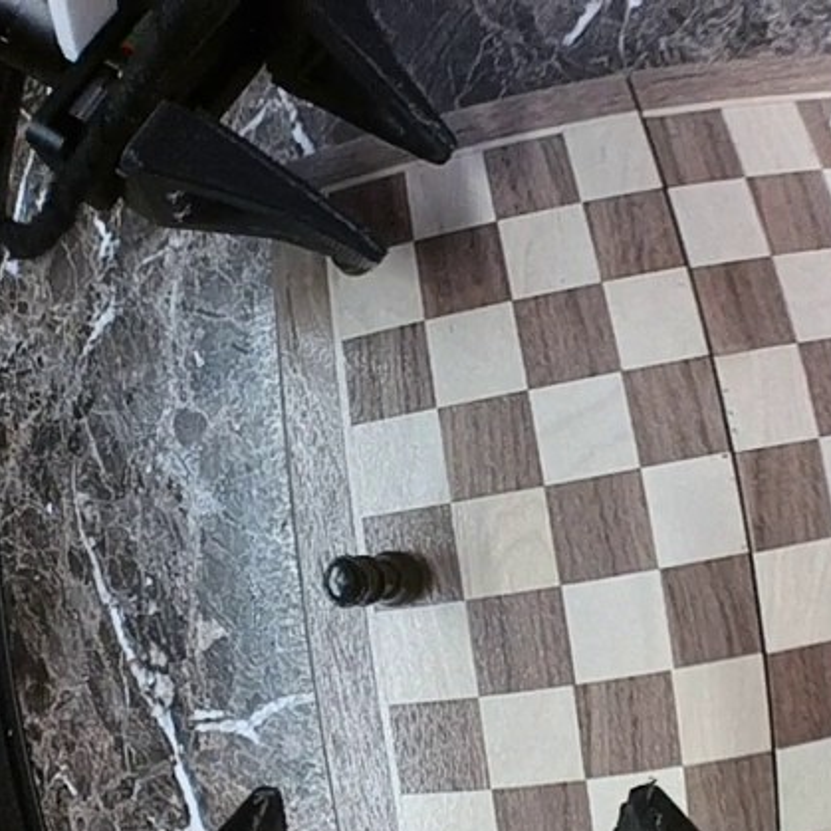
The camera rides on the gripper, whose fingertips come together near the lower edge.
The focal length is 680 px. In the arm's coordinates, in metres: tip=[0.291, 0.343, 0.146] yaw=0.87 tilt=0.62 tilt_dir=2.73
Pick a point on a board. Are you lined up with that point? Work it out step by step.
Board: at (611, 391)
Where the gripper would land if lowered straight down: (530, 697)
Gap right in the image: about 0.027 m
Gap up in the image: about 0.092 m
Image right, in the arm's axes = (cos(yaw), sin(yaw)) = (cos(0.87), sin(0.87)) = (0.645, 0.764)
Image up, in the arm's axes = (-sin(yaw), cos(yaw)) = (-0.764, 0.645)
Move = gap right * image right + gap up * image up = 0.027 * (0.645, 0.764) + 0.092 * (-0.764, 0.645) = (-0.053, 0.080) m
Goal = tip + move = (0.291, 0.343) + (-0.053, 0.080) = (0.238, 0.423) m
Length of the move = sqrt((-0.053)^2 + 0.080^2) = 0.096 m
Lined up (within 0.02 m)? 0.096 >= 0.02, so no
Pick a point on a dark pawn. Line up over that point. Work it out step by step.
Dark pawn: at (395, 576)
Where the gripper would land if lowered straight down: (530, 697)
Gap right in the image: about -0.037 m
Gap up in the image: about 0.037 m
Image right, in the arm's axes = (cos(yaw), sin(yaw)) = (cos(0.87), sin(0.87)) = (0.645, 0.764)
Image up, in the arm's axes = (-sin(yaw), cos(yaw)) = (-0.764, 0.645)
Move = gap right * image right + gap up * image up = -0.037 * (0.645, 0.764) + 0.037 * (-0.764, 0.645) = (-0.052, -0.004) m
Goal = tip + move = (0.291, 0.343) + (-0.052, -0.004) = (0.239, 0.339) m
Length of the move = sqrt((-0.052)^2 + (-0.004)^2) = 0.052 m
Lined up before moving (within 0.02 m)? 0.052 >= 0.02, so no
